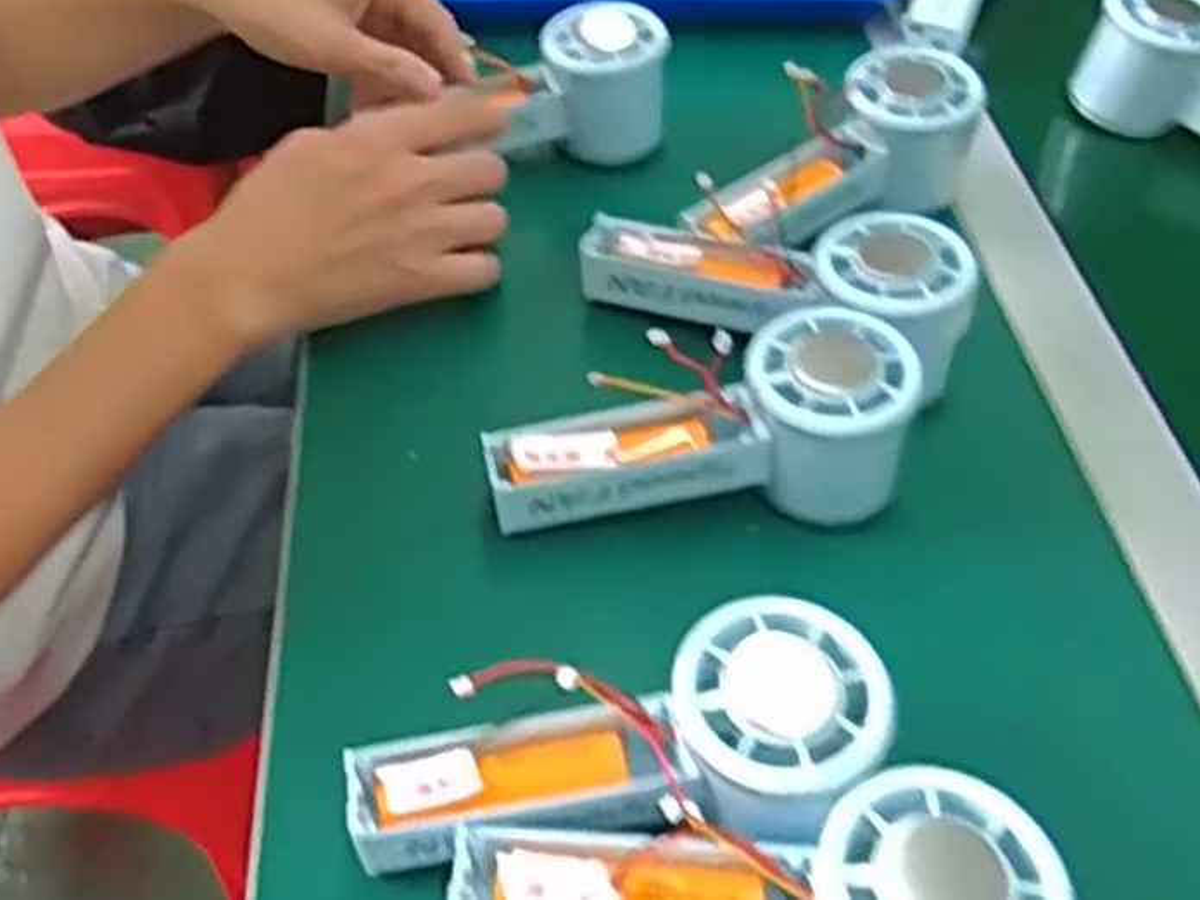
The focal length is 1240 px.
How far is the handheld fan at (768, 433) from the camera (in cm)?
44.2
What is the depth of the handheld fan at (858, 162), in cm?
54.6
